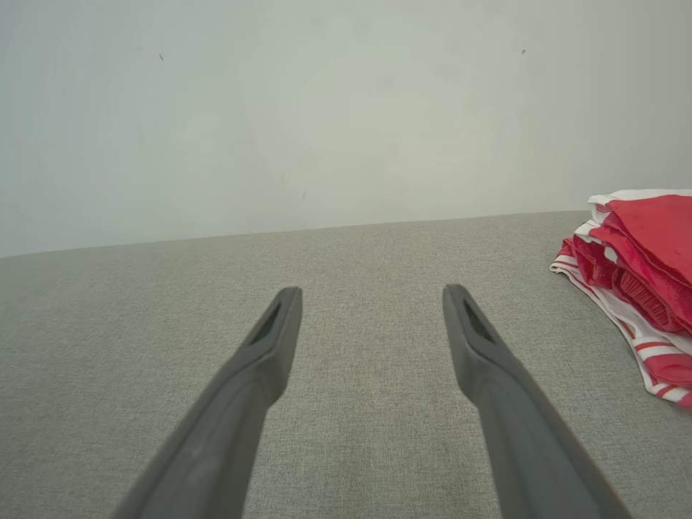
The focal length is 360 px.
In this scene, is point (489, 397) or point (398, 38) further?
point (398, 38)

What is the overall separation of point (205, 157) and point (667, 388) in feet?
2.276

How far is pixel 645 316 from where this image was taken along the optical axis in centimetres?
23.8

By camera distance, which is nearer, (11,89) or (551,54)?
(551,54)

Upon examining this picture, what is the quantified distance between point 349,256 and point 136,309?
0.210 meters

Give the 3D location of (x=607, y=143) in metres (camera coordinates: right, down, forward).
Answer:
(0.460, -0.206, 0.573)

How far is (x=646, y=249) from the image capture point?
212 millimetres

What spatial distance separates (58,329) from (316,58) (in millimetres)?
492

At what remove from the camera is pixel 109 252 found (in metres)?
0.506

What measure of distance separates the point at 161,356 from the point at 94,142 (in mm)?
560

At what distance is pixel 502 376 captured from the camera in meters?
0.072

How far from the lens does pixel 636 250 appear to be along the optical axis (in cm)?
22.0

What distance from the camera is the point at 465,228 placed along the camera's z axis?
0.433 meters

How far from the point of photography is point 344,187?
658 millimetres

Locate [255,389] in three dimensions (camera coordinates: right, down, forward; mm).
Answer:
(-19, 28, 78)

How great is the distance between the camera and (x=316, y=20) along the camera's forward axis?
1.771ft

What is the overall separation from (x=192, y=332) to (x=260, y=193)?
0.414 metres

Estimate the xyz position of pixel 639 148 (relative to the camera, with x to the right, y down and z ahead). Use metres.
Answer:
(0.523, -0.200, 0.571)

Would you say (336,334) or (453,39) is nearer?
(336,334)

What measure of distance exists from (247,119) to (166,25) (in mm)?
176

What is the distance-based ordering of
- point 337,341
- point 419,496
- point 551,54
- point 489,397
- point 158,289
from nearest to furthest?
point 489,397, point 419,496, point 337,341, point 158,289, point 551,54

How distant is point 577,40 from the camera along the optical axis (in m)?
0.509

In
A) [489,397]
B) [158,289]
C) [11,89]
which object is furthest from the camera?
[11,89]
